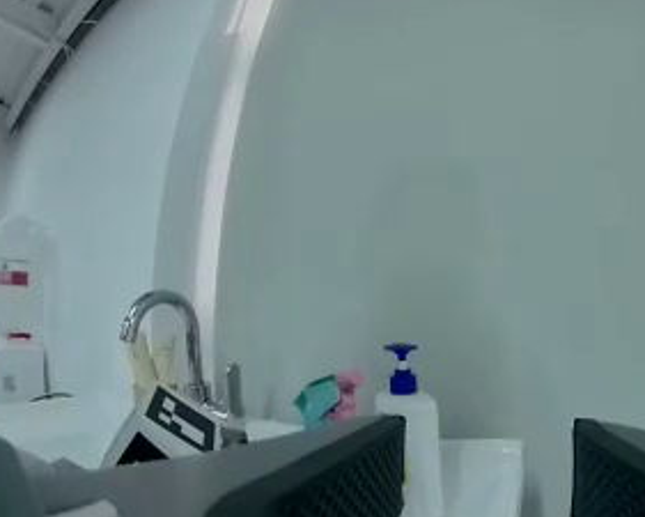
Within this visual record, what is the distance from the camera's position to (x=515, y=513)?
279 mm

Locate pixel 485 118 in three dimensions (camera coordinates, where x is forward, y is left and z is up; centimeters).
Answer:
(58.6, -29.0, 27.6)

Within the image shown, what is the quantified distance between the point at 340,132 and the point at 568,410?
73.6cm

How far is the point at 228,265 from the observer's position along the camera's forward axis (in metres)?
0.95

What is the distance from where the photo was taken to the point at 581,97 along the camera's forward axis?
0.47 meters

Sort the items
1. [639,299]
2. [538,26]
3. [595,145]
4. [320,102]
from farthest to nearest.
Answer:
[320,102], [538,26], [595,145], [639,299]

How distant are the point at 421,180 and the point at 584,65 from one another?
39.9 cm

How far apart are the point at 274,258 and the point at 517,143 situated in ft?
1.93

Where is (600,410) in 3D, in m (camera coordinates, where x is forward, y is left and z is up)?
(0.399, -0.414, -0.255)

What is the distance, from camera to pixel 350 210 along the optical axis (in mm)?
742

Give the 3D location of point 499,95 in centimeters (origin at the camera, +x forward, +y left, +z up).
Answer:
(57.5, -31.5, 32.7)

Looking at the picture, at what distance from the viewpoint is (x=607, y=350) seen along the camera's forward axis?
40.5cm

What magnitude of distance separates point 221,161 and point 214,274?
0.978 ft

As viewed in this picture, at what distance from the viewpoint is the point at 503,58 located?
0.58m

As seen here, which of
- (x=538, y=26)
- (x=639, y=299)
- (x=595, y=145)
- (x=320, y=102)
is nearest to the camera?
(x=639, y=299)

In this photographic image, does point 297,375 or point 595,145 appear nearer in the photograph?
point 595,145

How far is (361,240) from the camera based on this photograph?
714mm

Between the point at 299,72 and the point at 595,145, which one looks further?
the point at 299,72

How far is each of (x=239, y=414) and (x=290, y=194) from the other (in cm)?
48.4

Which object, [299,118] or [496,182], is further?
[299,118]

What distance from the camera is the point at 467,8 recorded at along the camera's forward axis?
0.65m

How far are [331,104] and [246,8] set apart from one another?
567 millimetres

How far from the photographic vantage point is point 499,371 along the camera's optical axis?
51.3cm
